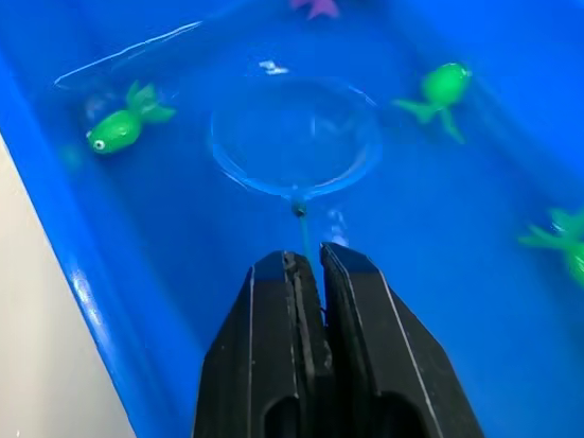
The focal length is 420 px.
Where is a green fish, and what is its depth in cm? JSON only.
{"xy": [444, 86], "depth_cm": 18.0}
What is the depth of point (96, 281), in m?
0.110
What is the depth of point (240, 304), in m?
0.068
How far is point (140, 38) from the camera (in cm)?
19.2
